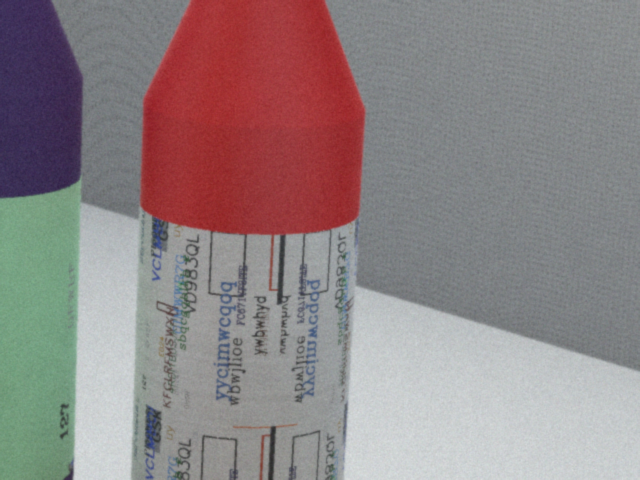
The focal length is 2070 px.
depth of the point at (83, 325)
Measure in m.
3.49 meters
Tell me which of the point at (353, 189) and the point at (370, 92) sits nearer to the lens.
the point at (353, 189)
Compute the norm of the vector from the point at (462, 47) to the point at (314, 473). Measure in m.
2.89 meters
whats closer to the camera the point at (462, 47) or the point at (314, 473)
the point at (314, 473)
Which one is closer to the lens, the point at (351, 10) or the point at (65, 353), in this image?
the point at (65, 353)
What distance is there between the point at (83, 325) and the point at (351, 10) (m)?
0.75 meters
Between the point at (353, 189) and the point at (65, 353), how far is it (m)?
0.13 meters
